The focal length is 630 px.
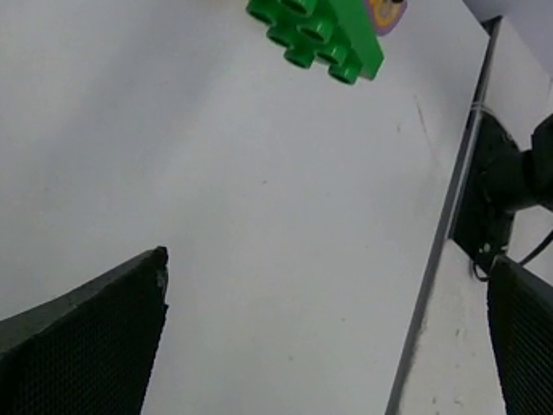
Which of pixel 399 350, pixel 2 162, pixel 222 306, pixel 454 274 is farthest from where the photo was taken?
pixel 454 274

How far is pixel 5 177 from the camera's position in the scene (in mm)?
379

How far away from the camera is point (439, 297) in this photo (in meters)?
0.60

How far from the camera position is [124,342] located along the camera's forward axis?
0.419 ft

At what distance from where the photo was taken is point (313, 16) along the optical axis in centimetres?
15.6

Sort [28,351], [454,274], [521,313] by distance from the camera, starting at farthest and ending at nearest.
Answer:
[454,274] → [521,313] → [28,351]

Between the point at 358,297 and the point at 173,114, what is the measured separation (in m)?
0.22

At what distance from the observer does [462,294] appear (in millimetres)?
625

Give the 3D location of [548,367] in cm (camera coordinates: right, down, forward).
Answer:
(4.5, 2.6, 9.9)

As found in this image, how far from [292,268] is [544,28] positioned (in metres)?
0.56

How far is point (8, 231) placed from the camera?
37.2 cm

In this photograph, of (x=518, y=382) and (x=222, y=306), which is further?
(x=222, y=306)

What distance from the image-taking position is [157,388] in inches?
15.89

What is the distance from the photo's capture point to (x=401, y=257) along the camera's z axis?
1.919 ft

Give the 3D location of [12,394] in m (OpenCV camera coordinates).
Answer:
(-0.035, 0.025, 0.089)

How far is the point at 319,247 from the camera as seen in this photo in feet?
1.71

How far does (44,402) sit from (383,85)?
0.57 m

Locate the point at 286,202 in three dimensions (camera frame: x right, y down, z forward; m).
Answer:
(0.009, -0.004, 0.510)

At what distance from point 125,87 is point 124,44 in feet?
0.11

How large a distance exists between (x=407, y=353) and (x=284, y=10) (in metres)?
0.46

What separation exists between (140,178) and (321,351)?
0.634ft

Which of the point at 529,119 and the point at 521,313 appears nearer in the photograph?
the point at 521,313

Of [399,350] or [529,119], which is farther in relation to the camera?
[529,119]
